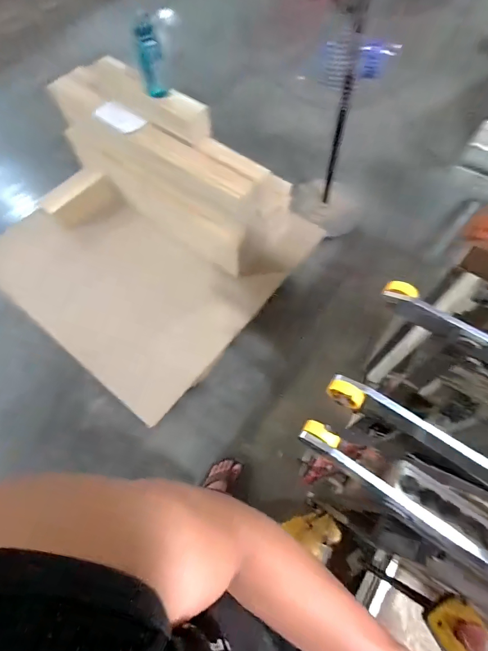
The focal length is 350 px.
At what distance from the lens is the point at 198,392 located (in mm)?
1479

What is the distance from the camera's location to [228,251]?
1.51 m

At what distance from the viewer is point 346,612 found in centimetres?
31.9

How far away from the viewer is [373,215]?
189.8 centimetres

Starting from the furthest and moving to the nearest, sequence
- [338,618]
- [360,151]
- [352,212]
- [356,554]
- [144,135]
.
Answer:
[352,212] > [360,151] > [144,135] > [356,554] > [338,618]

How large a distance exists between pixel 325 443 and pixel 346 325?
1064 millimetres

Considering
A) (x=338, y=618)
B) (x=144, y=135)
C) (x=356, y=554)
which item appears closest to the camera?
(x=338, y=618)

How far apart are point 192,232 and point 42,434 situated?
43.50 inches

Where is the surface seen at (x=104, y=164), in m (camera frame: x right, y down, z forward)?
(-0.652, -0.752, 1.638)

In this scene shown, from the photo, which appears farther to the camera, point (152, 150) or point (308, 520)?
point (152, 150)

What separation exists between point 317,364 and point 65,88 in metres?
1.62

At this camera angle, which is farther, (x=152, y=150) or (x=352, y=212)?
(x=352, y=212)

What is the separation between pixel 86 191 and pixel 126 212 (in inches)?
8.47

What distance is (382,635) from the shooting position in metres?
0.31

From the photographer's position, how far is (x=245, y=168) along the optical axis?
1351mm

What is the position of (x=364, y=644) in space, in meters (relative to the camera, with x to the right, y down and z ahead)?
(0.106, 0.281, 0.308)

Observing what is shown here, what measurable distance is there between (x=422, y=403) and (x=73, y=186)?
1754mm

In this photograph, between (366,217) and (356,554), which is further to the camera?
(366,217)

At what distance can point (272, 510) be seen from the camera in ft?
4.13

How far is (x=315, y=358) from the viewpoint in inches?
57.47

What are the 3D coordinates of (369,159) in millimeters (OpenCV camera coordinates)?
(622, -823, 1739)

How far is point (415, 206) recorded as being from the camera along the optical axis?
1.82m

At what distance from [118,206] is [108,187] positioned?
0.11 m
